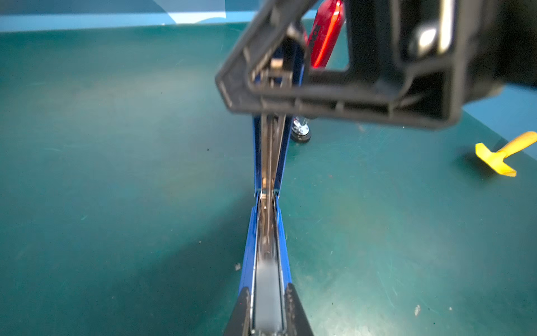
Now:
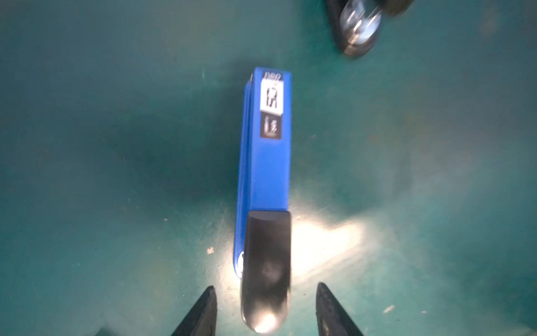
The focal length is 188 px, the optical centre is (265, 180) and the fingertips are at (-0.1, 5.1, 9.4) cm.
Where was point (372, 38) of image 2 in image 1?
[309, 133]
